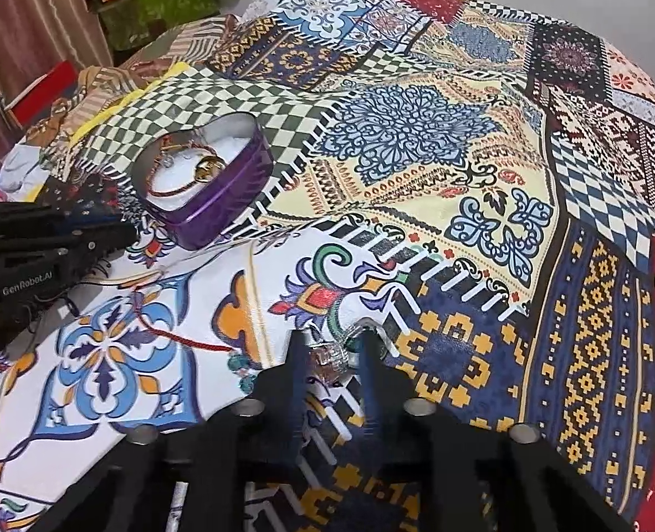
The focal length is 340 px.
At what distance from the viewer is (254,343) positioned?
130mm

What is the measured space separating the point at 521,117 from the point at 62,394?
0.353 meters

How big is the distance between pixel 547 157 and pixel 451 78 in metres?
0.123

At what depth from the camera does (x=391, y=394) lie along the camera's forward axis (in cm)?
8.6

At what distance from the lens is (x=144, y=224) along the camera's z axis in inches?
8.88

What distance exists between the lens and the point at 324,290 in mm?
141

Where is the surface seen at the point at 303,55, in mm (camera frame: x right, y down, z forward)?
(-30, -270, 381)

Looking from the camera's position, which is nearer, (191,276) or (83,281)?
(191,276)

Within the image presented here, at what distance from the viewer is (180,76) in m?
0.342

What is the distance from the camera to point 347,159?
22.2cm

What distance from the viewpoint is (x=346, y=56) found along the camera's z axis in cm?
37.9

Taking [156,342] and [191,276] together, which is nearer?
[156,342]

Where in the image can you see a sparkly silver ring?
(332, 363)

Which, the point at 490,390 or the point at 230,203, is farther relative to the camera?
the point at 230,203

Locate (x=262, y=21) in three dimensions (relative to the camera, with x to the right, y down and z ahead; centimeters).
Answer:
(-8.7, -32.9, 37.1)

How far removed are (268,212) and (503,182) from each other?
14.0cm

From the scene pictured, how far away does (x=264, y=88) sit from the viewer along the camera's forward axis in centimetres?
31.4

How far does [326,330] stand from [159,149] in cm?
19.7
